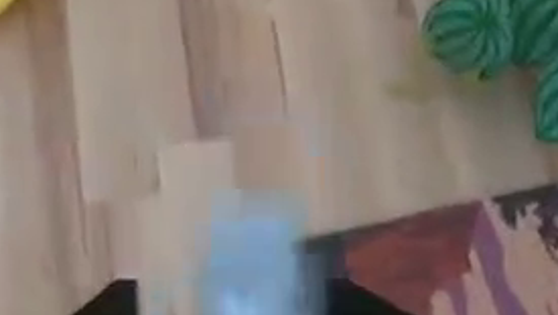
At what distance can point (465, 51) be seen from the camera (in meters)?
0.408

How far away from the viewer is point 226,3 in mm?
426

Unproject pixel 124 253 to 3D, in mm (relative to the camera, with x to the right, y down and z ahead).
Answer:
(-87, 53, 360)

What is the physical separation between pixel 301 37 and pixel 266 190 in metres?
0.104

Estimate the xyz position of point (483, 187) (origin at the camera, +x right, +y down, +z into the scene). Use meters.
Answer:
(0.122, 0.019, 0.426)

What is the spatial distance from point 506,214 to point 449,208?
1.36 inches

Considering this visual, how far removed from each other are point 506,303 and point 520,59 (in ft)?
0.462

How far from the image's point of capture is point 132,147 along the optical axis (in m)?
0.380

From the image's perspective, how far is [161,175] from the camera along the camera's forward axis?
1.243 ft

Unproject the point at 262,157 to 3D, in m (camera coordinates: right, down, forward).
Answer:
(-0.011, 0.000, 0.398)

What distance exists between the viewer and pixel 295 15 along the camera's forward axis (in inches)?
17.09

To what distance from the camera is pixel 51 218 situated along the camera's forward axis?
0.356m

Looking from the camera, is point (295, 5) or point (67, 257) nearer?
point (67, 257)

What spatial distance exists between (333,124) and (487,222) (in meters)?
0.108

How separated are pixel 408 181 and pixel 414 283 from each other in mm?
63

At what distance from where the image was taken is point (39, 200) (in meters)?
0.357

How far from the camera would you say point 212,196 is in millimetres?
382

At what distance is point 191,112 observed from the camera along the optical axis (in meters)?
0.396

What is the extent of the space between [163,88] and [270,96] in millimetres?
66
